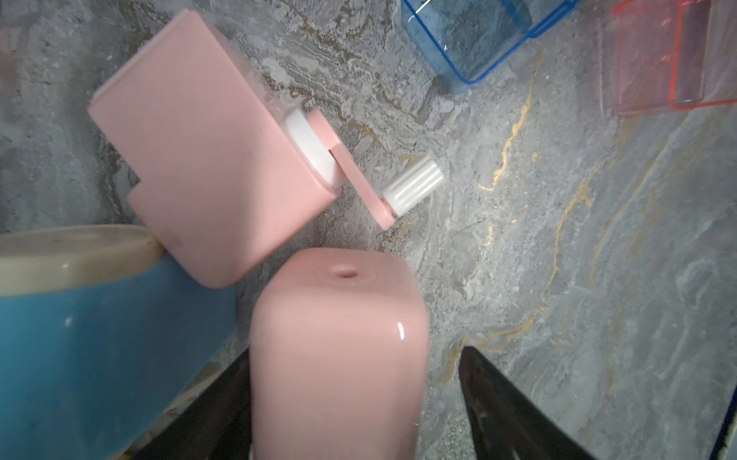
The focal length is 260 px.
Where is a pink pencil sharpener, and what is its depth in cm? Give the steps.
Location: (338, 338)
Edges: (250, 354), (428, 354)
Size in the image = 428 - 250 = 178 px
Real size ≈ 5.1 cm
Distance = focal length × real size / size in the image = 260 × 5.1 / 178 = 7.4 cm
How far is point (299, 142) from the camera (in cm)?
8.9
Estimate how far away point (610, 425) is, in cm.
15.9
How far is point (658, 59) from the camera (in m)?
0.129
